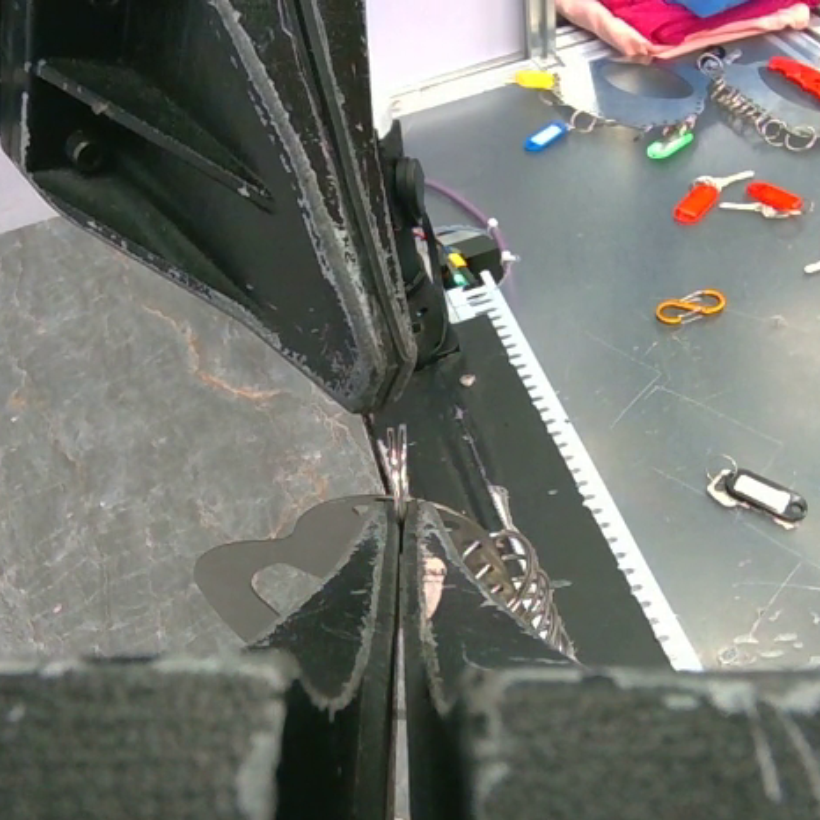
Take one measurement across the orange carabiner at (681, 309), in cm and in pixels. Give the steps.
Actual size ≈ 5.3 cm
Endpoints: (657, 317), (724, 296)
Apparent size = √((724 - 657)² + (317 - 296)²) = 70 px
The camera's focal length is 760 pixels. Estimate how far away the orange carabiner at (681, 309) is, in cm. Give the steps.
Depth = focal length · actual size / apparent size = 760 · 5.3 / 70 = 57.5 cm
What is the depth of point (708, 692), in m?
0.03
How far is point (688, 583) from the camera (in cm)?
42.9
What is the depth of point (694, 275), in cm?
58.2
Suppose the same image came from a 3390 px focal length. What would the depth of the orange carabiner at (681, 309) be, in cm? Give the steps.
Depth = focal length · actual size / apparent size = 3390 · 5.3 / 70 = 256.7 cm
